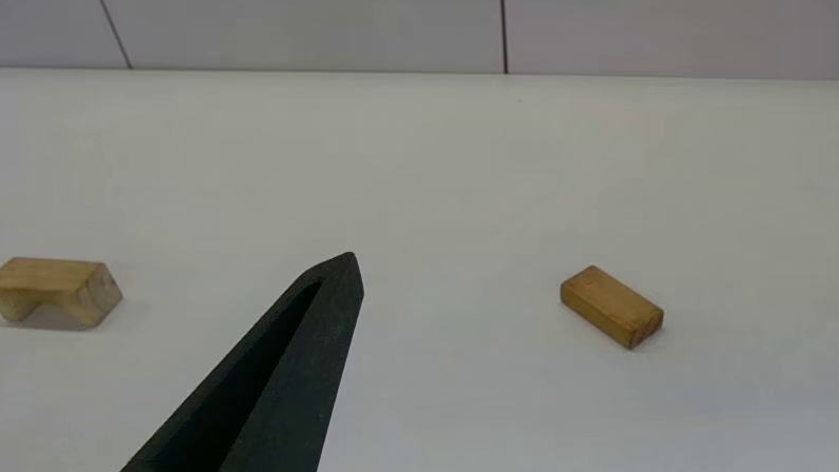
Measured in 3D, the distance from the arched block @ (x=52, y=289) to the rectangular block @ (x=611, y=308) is 0.338 m.
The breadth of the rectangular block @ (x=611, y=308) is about 0.032 m.
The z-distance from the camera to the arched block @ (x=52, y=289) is 0.402 m.
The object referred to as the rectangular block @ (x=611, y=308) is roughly 0.060 m long.
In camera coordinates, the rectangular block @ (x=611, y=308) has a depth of 0.396 m.
